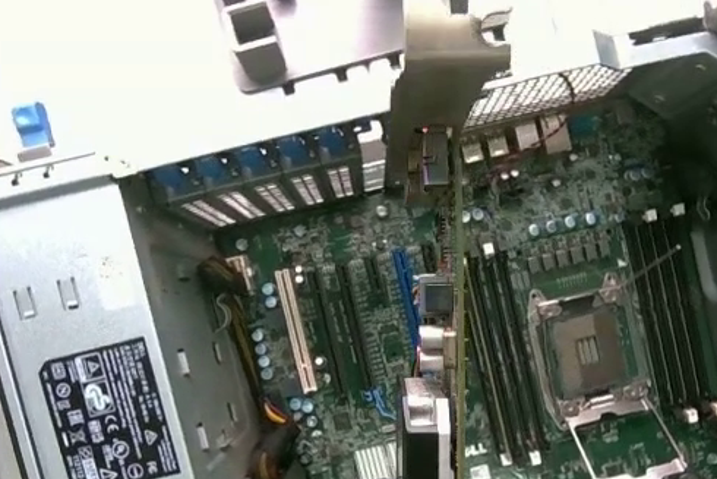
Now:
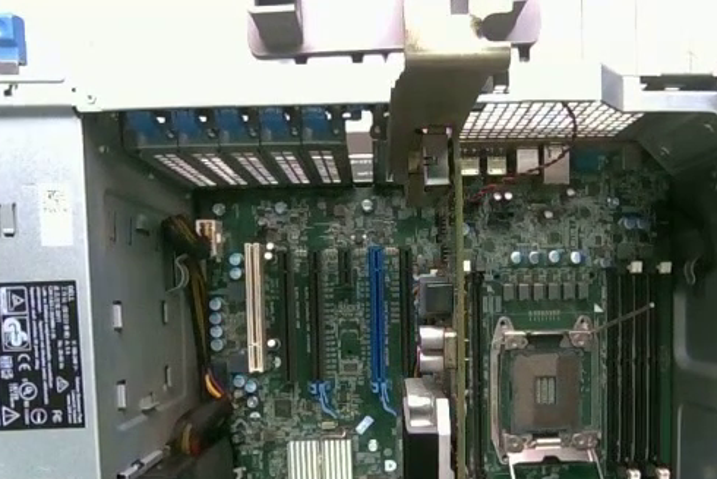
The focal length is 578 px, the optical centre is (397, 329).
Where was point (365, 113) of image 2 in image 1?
[374, 123]
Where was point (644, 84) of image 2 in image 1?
[633, 39]
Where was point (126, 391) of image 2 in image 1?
[206, 432]
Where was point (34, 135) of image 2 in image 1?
[77, 209]
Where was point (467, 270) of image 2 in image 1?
[488, 254]
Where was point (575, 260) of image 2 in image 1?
[591, 220]
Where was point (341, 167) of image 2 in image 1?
[354, 179]
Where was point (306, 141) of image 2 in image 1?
[324, 160]
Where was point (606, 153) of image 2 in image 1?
[600, 112]
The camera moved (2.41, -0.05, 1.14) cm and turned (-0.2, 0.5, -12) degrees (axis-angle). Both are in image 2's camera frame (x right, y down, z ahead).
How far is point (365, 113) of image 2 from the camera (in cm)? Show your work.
Match in image 1: (374, 123)
Lens distortion: small
Corrected for the turn = (374, 123) rotated by (0.2, -0.5, 12) degrees = (413, 120)
Disparity in x = 413 − 365 = 48 px
Pixels from centre = 413 − 397 = 16 px
Depth = (focal length × move right − pixels from centre × move ahead) / disparity = (578 × 2.41 − 16 × 1.14) / 48 = (1392.98 − 18.24) / 48 = 1374.74 / 48 = 28.6 cm
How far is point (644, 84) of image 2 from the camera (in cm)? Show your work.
Match in image 1: (633, 39)
Lens distortion: small
Corrected for the turn = (633, 39) rotated by (0.2, -0.5, 12) degrees = (683, 92)
Disparity in x = 683 − 644 = 39 px
Pixels from centre = 683 − 397 = 286 px
Depth = (focal length × move right − pixels from centre × move ahead) / disparity = (578 × 2.41 − 286 × 1.14) / 39 = (1392.98 − 326.04) / 39 = 1066.94 / 39 = 27.4 cm
